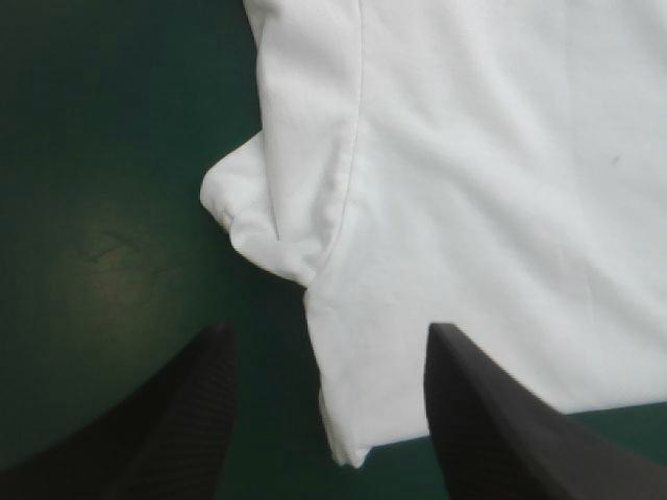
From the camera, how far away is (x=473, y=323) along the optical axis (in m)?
0.233

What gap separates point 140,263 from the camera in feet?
0.758

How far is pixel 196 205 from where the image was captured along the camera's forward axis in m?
0.229

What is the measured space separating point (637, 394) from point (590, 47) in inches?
6.18

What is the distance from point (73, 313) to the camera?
233 mm

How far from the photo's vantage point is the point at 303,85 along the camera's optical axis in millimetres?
217

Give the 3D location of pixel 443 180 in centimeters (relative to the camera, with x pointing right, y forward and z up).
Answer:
(5.0, 22.8, 1.9)

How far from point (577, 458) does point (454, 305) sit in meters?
0.167

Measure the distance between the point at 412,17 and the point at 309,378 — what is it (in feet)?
0.548

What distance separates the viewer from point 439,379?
0.106 meters

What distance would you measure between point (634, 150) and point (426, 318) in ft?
0.384

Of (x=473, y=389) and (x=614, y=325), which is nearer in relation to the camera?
(x=473, y=389)

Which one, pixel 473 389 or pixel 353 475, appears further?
pixel 353 475

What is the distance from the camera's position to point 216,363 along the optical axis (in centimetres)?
10.0

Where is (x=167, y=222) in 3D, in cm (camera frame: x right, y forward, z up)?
(-7.2, 23.0, 0.1)

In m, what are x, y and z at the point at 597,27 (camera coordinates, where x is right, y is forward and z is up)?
(0.116, 0.225, 0.085)

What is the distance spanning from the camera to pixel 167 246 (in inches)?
9.08

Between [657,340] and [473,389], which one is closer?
[473,389]

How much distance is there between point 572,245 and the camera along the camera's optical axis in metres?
0.231

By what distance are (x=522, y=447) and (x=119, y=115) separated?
0.688 ft

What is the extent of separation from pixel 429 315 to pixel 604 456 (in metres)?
0.165
